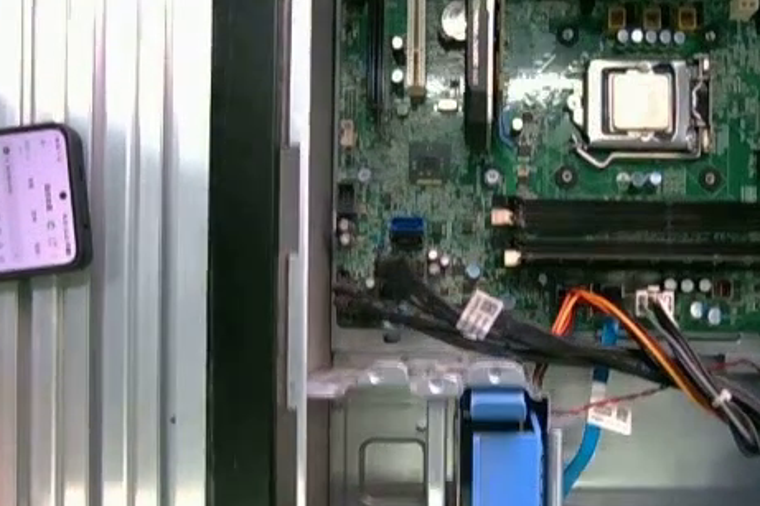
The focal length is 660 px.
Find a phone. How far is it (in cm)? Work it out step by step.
Location: (10, 187)
Edge pixels: (0, 130), (15, 277)
Span in pixels = √((15 - 0)² + (277 - 130)²) = 148 px
Physical span ≈ 7.8 cm
Depth = focal length × physical span / span in pixels = 660 × 7.8 / 148 = 34.8 cm
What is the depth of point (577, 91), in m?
0.338
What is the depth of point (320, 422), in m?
0.331
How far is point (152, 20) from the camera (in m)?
0.355
